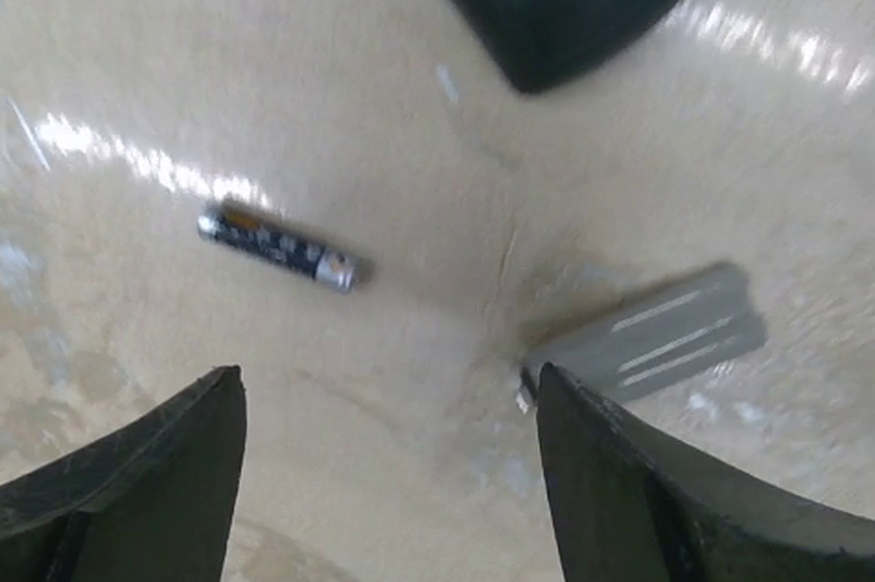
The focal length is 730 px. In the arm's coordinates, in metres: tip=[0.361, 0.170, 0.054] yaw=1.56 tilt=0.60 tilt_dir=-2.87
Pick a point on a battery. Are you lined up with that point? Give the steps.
Battery: at (227, 225)
Where the gripper would land if it went straight down: (422, 310)
Offset right in the image ~ -0.049 m
Offset up in the image ~ 0.023 m
Image right, in the arm's axes = (cos(yaw), sin(yaw)) = (cos(1.56), sin(1.56)) = (0.011, 1.000)
Image up, in the arm's axes = (-sin(yaw), cos(yaw)) = (-1.000, 0.011)
Move = offset right * image right + offset up * image up = -0.049 * (0.011, 1.000) + 0.023 * (-1.000, 0.011) = (-0.024, -0.049) m
Target = tip + move = (0.361, 0.170) + (-0.024, -0.049) = (0.337, 0.121) m
Distance to move = sqrt((-0.024)**2 + (-0.049)**2) = 0.055 m
Lined up (within 0.02 m)? 0.055 >= 0.02, so no
